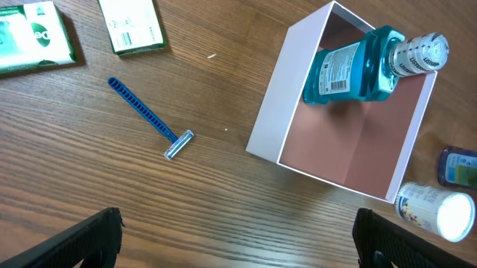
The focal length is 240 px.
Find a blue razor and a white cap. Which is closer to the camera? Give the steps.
Blue razor: pixel (179, 141), depth ≈ 29.9 cm
White cap: pixel (419, 54), depth ≈ 20.5 cm
Comparison: 20.5 < 29.9
Closer: white cap
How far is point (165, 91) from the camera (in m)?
0.300
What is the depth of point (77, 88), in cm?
26.9
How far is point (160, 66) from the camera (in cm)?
29.6
